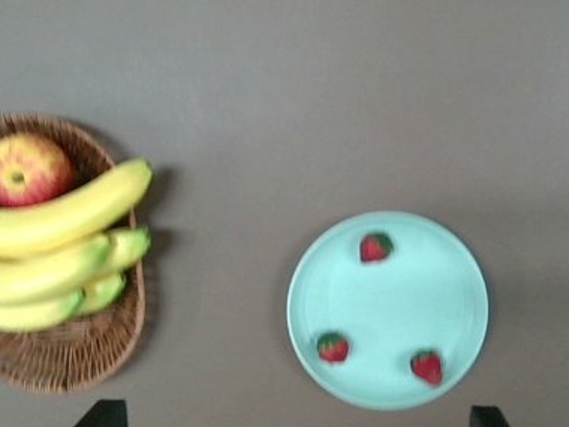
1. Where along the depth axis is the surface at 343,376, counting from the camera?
0.593 m.
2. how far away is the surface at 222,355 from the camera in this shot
0.618 m.
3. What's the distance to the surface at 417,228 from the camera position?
0.564 m.
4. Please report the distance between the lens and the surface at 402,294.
0.583 m.
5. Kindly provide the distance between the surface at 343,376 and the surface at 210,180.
0.242 m.
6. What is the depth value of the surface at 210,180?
0.595 m.
